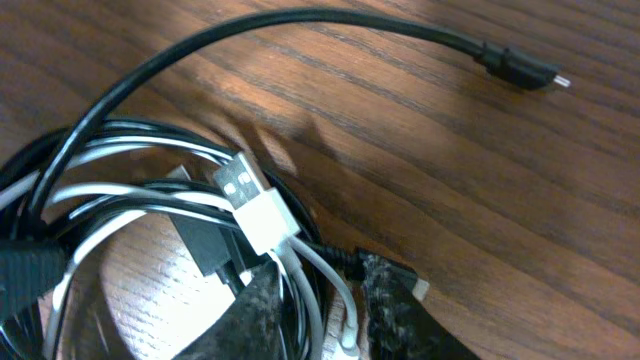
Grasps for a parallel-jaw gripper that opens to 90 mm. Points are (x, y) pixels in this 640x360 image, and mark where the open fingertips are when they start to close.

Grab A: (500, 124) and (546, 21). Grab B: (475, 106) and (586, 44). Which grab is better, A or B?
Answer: A

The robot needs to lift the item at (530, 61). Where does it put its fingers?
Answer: [[495, 109], [534, 28]]

